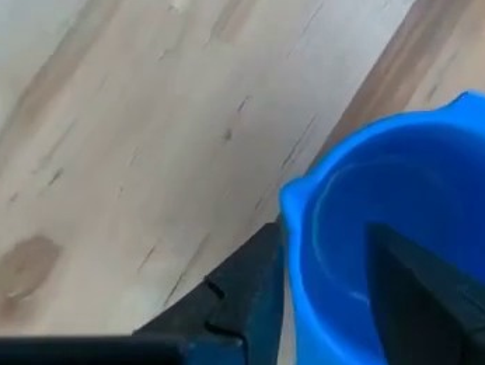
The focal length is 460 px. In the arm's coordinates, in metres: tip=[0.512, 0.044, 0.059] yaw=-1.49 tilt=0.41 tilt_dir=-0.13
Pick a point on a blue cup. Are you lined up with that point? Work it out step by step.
Blue cup: at (432, 174)
Going straight down, the gripper lands at: (305, 222)
Error right in the picture ≈ 0.044 m
Error up in the picture ≈ 0.016 m
Picture right, in the arm's axes = (cos(yaw), sin(yaw)) = (cos(-1.49), sin(-1.49)) = (0.081, -0.997)
Picture up, in the arm's axes = (-sin(yaw), cos(yaw)) = (0.997, 0.081)
Move = error right × picture right + error up × picture up = 0.044 × (0.081, -0.997) + 0.016 × (0.997, 0.081) = (0.020, -0.043) m
New position = tip + move = (0.512, 0.044) + (0.020, -0.043) = (0.532, 0.001) m
Length of the move = √(0.020² + (-0.043)²) = 0.047 m
Lined up (within 0.02 m)? 0.047 ≥ 0.02, so no
